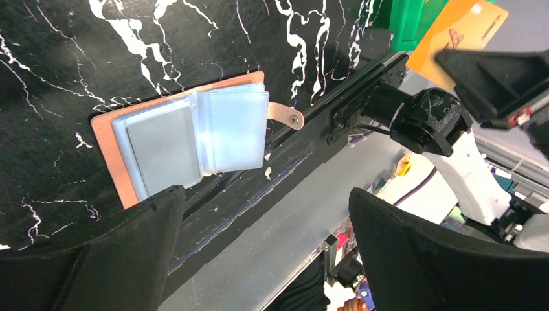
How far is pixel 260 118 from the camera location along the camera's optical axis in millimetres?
272

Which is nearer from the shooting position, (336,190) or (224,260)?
(224,260)

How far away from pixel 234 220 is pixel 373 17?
337mm

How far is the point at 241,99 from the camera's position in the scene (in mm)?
255

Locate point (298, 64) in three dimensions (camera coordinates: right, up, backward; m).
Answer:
(0.033, 0.107, -0.318)

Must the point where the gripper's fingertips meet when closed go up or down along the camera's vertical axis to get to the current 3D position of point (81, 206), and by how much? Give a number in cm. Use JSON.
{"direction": "down", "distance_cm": 2.2}

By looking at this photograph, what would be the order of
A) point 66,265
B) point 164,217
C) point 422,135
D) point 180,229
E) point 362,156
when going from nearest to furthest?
point 66,265 → point 164,217 → point 180,229 → point 422,135 → point 362,156

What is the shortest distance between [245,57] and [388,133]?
321 millimetres

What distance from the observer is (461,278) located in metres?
0.062

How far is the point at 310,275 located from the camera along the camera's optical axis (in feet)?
3.099

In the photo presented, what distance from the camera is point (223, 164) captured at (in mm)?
299

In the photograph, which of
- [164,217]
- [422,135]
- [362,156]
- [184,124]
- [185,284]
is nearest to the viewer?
[164,217]

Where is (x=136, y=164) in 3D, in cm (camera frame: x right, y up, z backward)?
(-11.1, -0.5, -23.3)

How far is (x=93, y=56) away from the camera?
17.8 centimetres

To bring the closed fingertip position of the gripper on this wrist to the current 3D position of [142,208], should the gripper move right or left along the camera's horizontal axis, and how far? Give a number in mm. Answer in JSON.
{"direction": "left", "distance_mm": 47}

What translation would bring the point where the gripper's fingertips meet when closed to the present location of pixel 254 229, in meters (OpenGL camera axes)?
(-0.023, -0.099, -0.315)

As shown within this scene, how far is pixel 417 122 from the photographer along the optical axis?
39.2 cm

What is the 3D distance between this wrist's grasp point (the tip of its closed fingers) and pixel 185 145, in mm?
131

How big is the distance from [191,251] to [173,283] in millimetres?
58

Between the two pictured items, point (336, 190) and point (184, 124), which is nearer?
point (184, 124)

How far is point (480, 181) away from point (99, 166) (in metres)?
0.500

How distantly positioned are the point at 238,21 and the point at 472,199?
445mm

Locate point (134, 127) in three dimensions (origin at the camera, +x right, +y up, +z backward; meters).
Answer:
(-0.103, 0.024, -0.213)

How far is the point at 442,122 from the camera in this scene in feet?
1.237

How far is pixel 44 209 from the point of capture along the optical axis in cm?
21.1

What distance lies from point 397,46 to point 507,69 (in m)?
0.154

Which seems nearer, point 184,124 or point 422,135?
point 184,124
